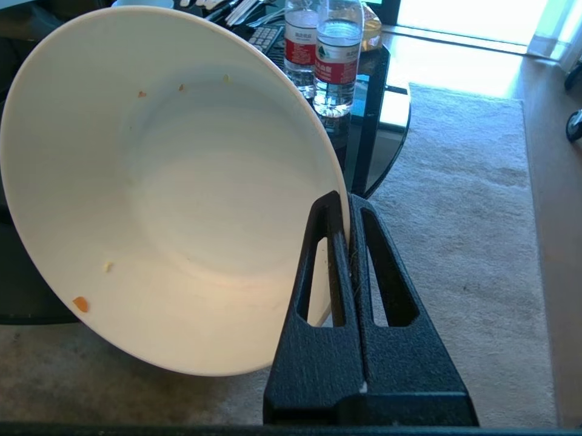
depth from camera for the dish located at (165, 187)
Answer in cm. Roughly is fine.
17

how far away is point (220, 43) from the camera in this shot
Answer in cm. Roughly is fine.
12

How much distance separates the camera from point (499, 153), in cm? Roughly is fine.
125

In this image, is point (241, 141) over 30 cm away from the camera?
no

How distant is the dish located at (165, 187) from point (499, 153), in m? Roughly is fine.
1.32

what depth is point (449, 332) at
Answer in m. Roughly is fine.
0.84

